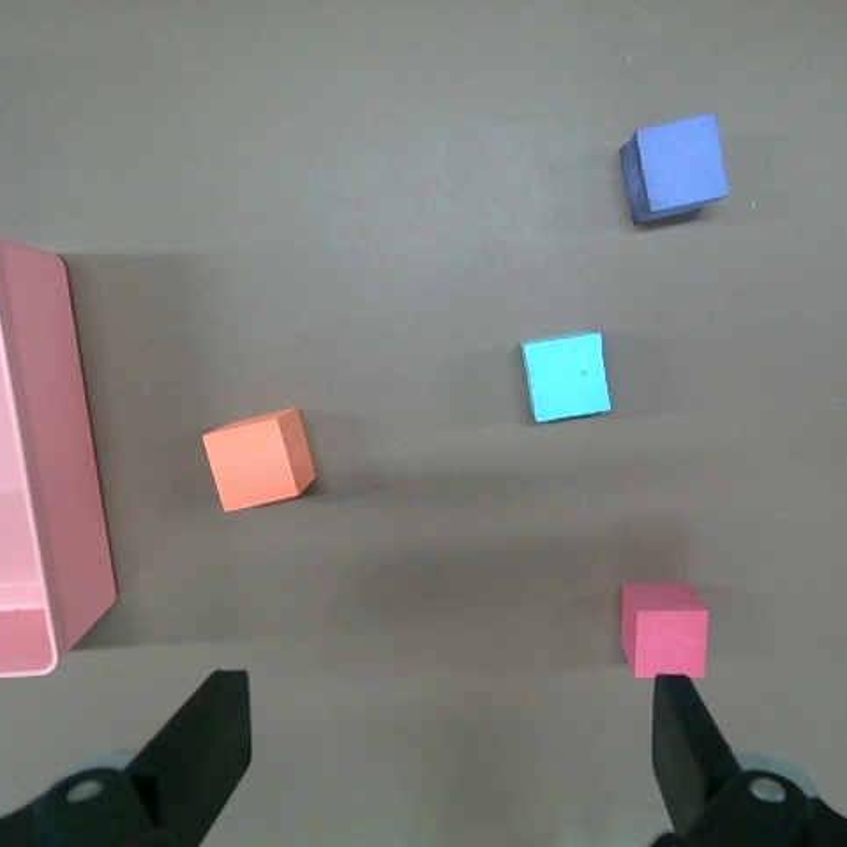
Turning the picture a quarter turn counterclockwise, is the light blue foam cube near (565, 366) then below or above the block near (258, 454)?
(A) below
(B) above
(B)
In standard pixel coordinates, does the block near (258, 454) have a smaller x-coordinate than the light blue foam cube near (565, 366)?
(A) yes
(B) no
(A)
